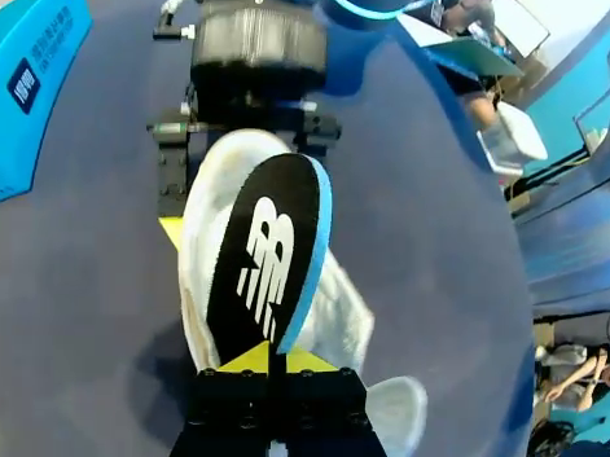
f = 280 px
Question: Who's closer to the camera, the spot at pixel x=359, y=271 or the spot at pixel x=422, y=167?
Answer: the spot at pixel x=359, y=271

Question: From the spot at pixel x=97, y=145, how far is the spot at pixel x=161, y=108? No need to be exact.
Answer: 8 cm

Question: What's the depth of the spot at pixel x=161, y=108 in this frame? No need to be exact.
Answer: 25 cm

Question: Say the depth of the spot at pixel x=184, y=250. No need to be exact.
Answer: 14 cm

